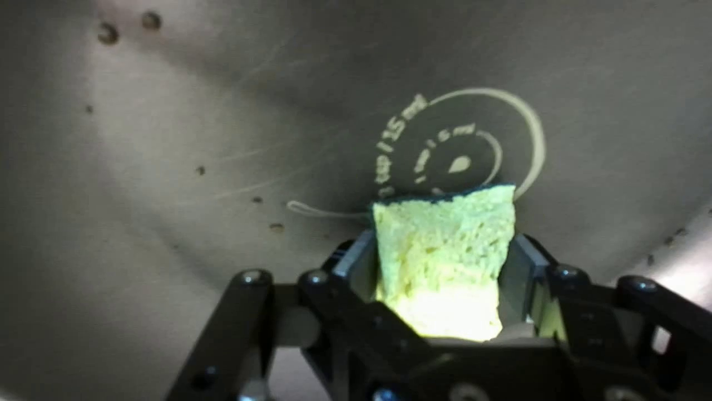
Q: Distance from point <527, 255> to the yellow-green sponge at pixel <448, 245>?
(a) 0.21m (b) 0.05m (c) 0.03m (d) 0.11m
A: (c) 0.03m
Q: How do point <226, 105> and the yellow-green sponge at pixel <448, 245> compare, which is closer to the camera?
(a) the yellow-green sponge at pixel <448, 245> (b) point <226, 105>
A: (b) point <226, 105>
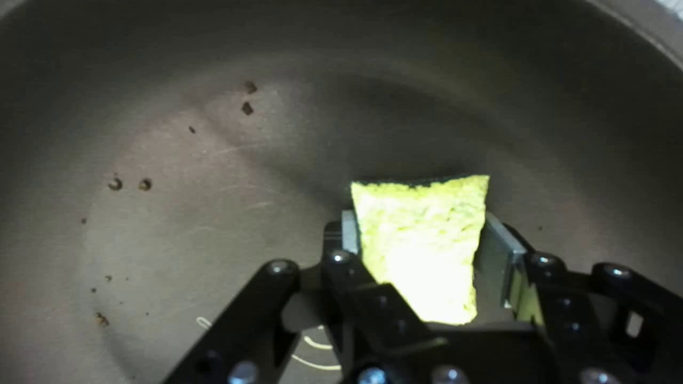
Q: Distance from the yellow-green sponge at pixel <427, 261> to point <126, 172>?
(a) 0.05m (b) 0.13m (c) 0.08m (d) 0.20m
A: (b) 0.13m
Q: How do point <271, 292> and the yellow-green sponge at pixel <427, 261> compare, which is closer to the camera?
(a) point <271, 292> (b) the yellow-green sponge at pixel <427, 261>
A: (a) point <271, 292>
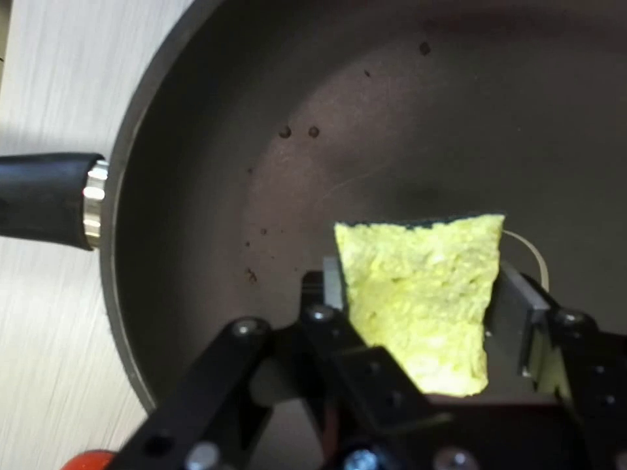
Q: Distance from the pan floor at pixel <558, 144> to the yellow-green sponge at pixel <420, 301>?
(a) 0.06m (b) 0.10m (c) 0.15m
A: (b) 0.10m
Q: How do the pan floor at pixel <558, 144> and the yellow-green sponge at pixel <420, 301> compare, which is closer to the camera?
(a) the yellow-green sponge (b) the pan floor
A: (a) the yellow-green sponge
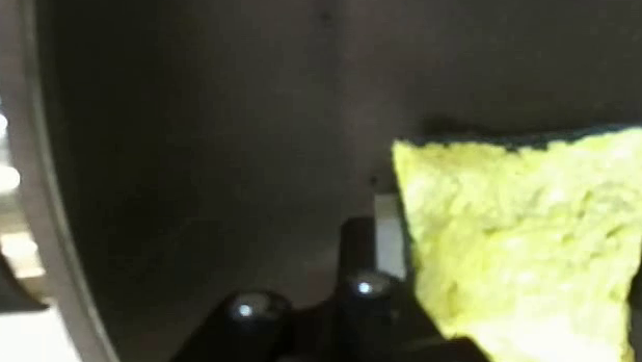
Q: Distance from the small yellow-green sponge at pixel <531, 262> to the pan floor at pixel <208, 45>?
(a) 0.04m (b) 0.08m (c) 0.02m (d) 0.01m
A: (b) 0.08m
